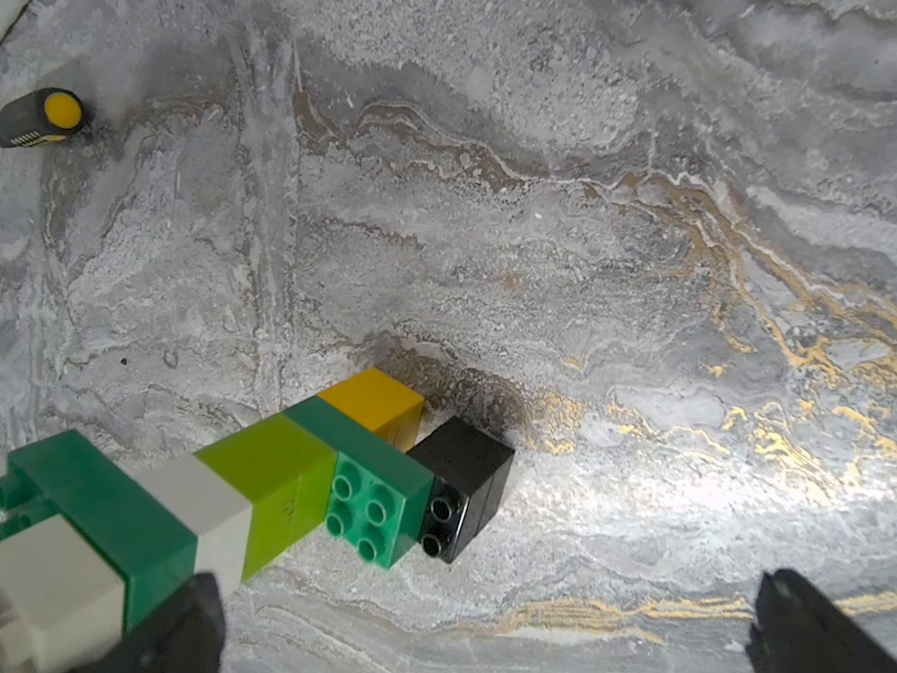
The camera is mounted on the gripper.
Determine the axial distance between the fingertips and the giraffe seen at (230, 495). 7.6 cm
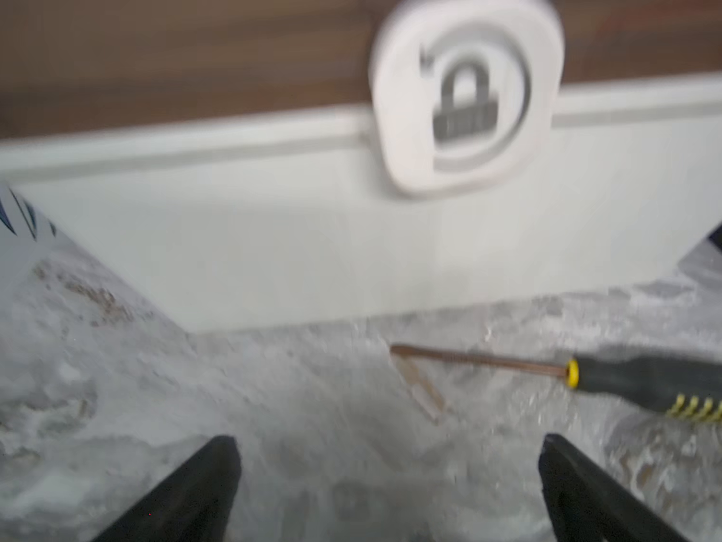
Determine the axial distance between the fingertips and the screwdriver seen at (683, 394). 5.1 cm
